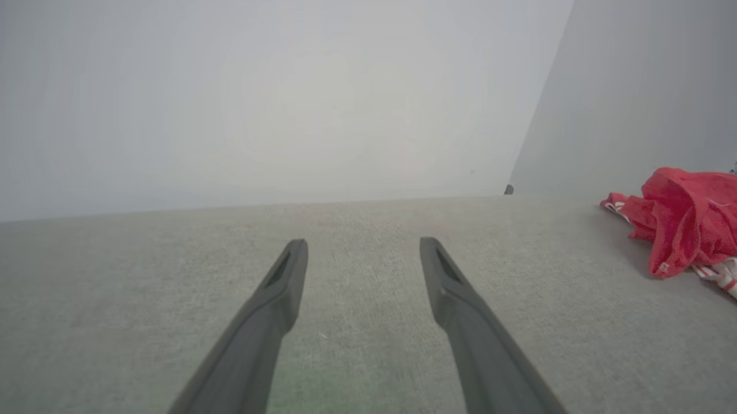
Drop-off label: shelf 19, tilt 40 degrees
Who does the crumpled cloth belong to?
I can't tell from the photo who owns the cloth.

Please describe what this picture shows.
Two dark gripper fingers reach over a plain grey surface in front of pale walls, with a crumpled red cloth with some white parts lying on the right.

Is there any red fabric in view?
Yes, there is a crumpled piece of red fabric on the right side.

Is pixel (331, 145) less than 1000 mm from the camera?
Yep

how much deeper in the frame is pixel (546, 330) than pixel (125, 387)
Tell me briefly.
Something like 44 mm.

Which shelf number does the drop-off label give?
Shelf 19

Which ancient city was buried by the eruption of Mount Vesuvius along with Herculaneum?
Pompeii was buried along with Herculaneum in AD 79.

